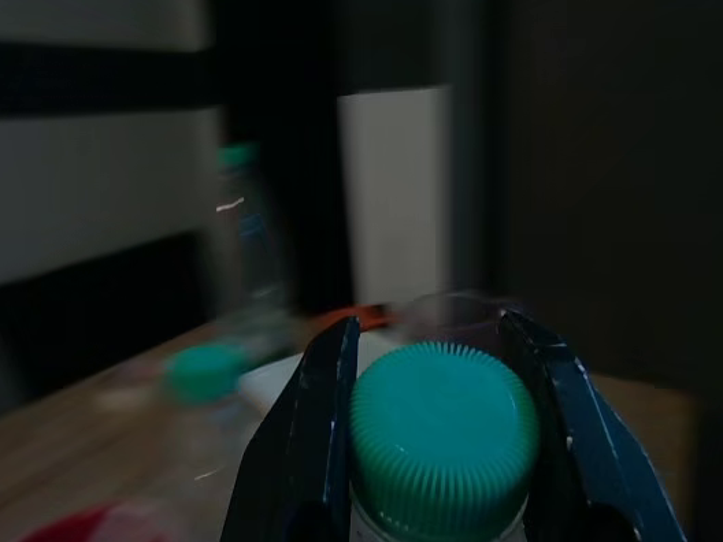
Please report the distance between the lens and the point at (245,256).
Approx. 20.4 inches
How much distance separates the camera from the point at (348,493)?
Approx. 2.9 inches
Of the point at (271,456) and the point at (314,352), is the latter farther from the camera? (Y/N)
Y
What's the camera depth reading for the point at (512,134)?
Approx. 32.2 inches
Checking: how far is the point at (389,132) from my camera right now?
Approx. 31.3 inches
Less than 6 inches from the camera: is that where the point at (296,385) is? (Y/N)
Y
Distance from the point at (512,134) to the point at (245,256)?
Approx. 19.2 inches
